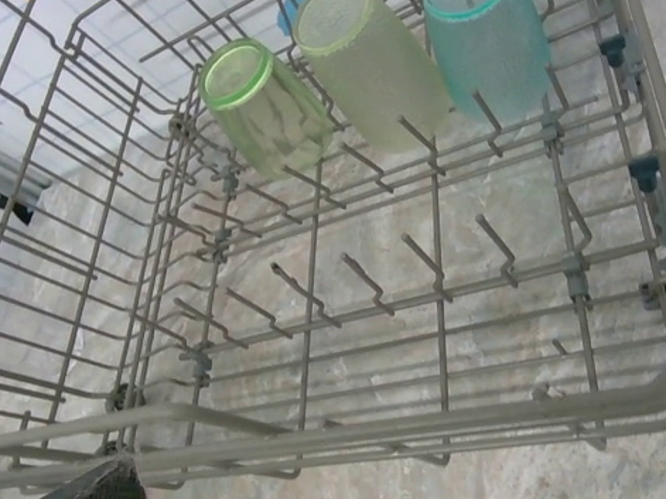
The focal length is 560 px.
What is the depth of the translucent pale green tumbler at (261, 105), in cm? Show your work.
Physical size: about 11.4 cm
Opposite edges: (217, 51), (311, 166)
Apparent size = sqrt((311 - 217)^2 + (166 - 51)^2) = 149 px
Distance from the camera = focal length * physical size / apparent size = 560 * 11.4 / 149 = 42.8 cm
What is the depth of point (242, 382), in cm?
47.0
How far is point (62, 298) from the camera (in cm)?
67.4
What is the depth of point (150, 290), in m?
0.530
